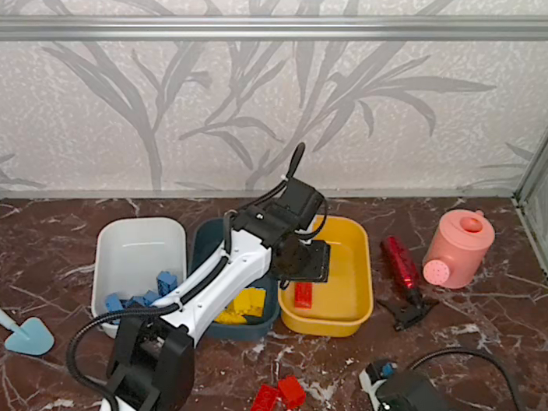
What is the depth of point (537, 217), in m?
1.243
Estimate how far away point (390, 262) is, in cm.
108.4
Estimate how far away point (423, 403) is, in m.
0.652
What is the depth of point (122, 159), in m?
1.203
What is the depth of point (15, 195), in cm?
125.0
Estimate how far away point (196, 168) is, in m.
1.221
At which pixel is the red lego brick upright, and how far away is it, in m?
(266, 398), 0.918 m
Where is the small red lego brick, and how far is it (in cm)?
(293, 394), 91.9 cm
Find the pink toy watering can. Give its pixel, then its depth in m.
(461, 240), 1.002 m
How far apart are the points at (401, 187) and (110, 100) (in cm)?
65.1
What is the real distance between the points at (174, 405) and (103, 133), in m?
0.663
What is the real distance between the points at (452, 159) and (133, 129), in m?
0.674
